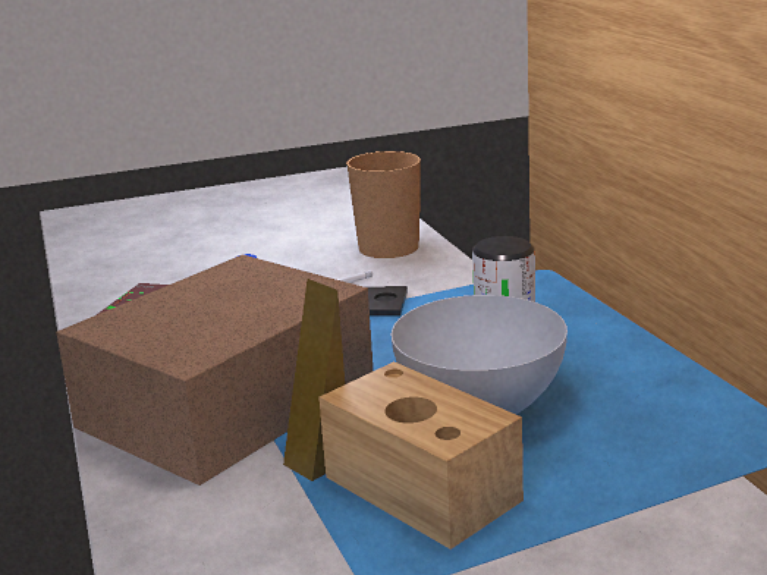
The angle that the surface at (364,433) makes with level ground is 90 degrees.
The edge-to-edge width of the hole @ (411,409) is 4.3 cm.
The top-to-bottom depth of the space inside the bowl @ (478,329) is 8.3 cm.
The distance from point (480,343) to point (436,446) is 26.8 cm.
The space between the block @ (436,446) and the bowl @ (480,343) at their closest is 0.5 cm.
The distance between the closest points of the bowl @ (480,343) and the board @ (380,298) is 17.6 cm.
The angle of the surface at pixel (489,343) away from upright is 33 degrees.
